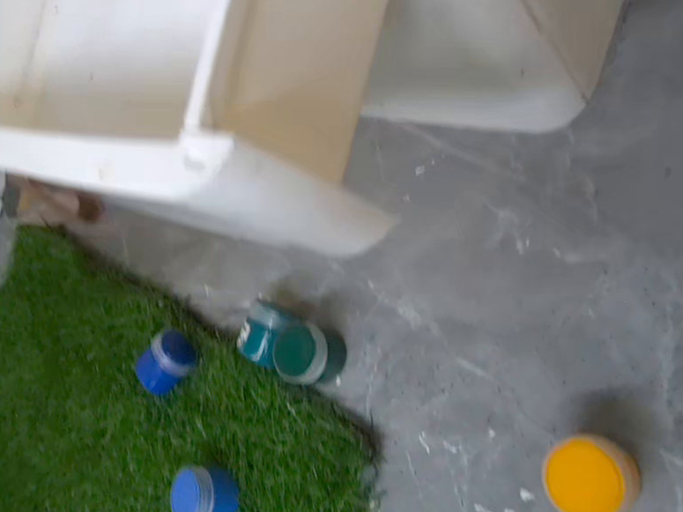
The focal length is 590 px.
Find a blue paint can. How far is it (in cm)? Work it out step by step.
Position in the image: (206, 492)
Endpoints: (170, 498), (238, 498)
Span in the image = 238 − 170 = 68 px
Actual span ≈ 4.3 cm
Distance = focal length × actual span / span in the image = 590 × 4.3 / 68 = 37.3 cm
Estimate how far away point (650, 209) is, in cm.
28.9
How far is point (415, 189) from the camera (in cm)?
36.6
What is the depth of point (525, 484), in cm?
29.4
